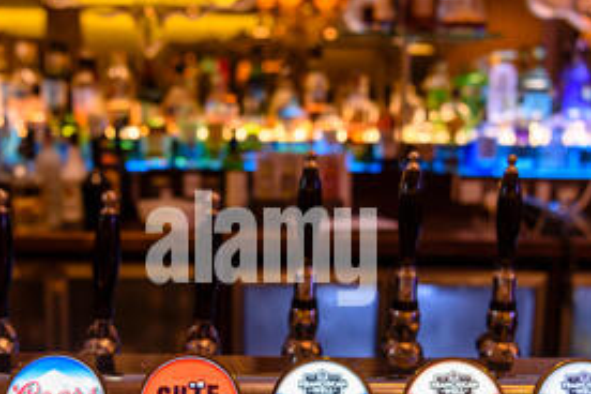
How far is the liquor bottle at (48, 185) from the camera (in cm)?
285.4
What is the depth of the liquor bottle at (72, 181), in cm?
280.3
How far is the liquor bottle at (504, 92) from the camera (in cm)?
340.8
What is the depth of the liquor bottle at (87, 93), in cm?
330.3
